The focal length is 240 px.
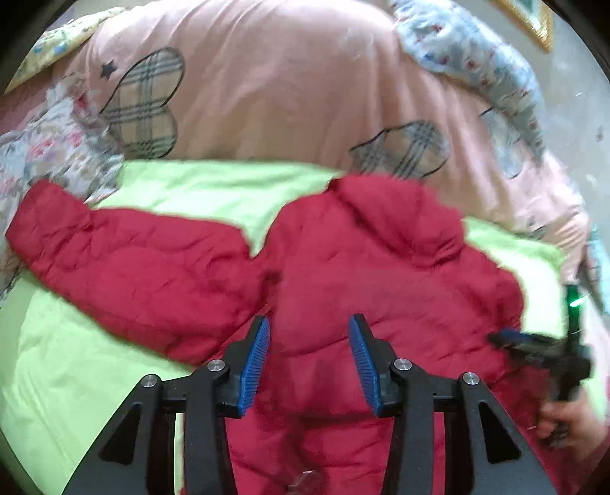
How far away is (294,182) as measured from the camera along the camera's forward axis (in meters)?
0.345

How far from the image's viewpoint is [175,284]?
0.570 ft

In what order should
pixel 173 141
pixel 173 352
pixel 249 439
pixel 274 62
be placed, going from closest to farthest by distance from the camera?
pixel 249 439 → pixel 173 352 → pixel 274 62 → pixel 173 141

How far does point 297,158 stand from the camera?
36.1 centimetres

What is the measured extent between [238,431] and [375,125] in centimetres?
42.0

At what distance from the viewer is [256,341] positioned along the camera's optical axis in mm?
90

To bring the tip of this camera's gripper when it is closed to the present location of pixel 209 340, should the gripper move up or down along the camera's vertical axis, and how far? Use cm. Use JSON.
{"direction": "down", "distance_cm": 3.0}

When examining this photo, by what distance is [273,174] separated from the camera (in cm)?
33.9

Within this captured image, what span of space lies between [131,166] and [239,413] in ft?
1.365

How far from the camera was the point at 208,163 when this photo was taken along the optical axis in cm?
33.7

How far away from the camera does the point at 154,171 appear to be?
31.4 cm

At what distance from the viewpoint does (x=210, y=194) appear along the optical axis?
12.66 inches

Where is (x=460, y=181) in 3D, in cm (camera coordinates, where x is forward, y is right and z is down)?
(38.8, 30.9, -14.8)

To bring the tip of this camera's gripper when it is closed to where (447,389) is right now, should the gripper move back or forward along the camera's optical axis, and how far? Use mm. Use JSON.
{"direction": "back", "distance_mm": 69}

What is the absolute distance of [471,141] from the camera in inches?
13.99

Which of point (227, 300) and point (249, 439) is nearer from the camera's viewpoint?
point (249, 439)

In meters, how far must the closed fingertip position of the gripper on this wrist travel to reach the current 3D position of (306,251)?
0.101

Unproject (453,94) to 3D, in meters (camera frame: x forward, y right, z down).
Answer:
(0.312, 0.282, -0.310)

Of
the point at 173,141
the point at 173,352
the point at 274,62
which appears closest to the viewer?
the point at 173,352

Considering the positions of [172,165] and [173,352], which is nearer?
[173,352]

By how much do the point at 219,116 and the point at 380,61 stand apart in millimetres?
266

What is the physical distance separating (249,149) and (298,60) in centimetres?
16.1

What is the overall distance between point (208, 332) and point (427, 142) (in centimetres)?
43.0

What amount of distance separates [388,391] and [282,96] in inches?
14.43

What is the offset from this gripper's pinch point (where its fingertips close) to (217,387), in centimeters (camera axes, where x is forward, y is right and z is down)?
(-6.7, -2.9, 0.8)

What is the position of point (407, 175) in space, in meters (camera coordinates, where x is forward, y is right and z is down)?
(0.386, 0.182, -0.143)

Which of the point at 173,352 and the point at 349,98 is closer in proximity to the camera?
the point at 173,352
